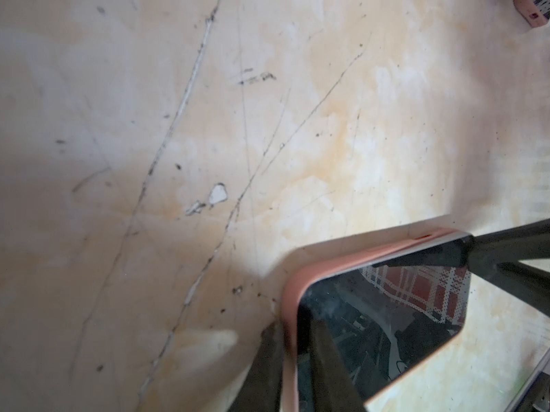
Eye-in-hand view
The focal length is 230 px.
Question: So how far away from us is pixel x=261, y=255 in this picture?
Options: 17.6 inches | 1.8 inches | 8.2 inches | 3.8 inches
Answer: 3.8 inches

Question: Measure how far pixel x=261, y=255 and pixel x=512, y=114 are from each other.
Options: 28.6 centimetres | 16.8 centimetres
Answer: 28.6 centimetres

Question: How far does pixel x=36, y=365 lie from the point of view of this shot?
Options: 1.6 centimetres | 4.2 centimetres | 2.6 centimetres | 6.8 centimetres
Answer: 6.8 centimetres

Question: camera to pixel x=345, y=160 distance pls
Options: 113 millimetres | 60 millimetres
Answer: 113 millimetres

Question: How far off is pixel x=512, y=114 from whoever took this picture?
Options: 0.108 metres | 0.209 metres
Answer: 0.209 metres

